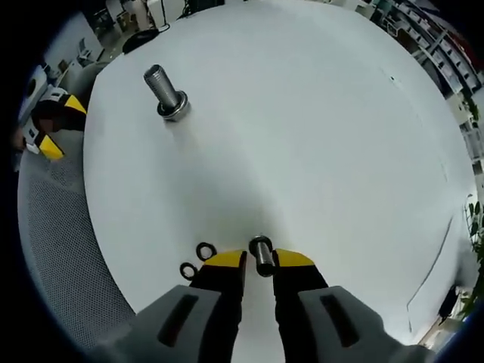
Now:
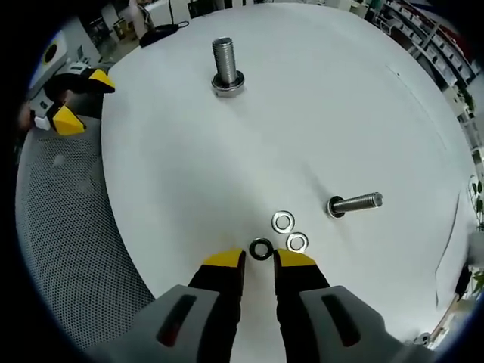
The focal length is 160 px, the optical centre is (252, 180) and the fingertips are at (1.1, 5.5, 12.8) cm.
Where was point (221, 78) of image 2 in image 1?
[164, 103]
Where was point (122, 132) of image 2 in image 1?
[98, 150]
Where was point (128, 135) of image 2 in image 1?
[101, 154]
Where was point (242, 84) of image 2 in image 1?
[184, 106]
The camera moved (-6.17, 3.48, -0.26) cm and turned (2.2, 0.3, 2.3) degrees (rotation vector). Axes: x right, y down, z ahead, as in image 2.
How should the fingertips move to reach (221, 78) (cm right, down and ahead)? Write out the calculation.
Match in image 1: (164, 103)
Lens distortion: too large to triangulate
Depth by eye ≈ 13.8 cm
Right of the camera ≈ -3.1 cm
Down from the camera ≈ -10.5 cm
From the fingertips = (right, down, depth) - fingertips = (-3.1, -10.5, 13.8) - (1.1, 5.5, 12.8) = (-4.2, -16.0, 1.0) cm
Would the fingertips close on that exact spot? no
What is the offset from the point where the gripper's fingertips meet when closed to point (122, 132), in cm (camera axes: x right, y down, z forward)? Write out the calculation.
Match in image 1: (98, 150)
Lens distortion: too large to triangulate
Depth by eye ≈ 15.6 cm
Right of the camera ≈ -17.7 cm
Down from the camera ≈ -6.5 cm
From the fingertips = (right, down, depth) - fingertips = (-17.7, -6.5, 15.6) - (1.1, 5.5, 12.8) = (-18.8, -12.0, 2.8) cm
Would the fingertips close on that exact spot? no
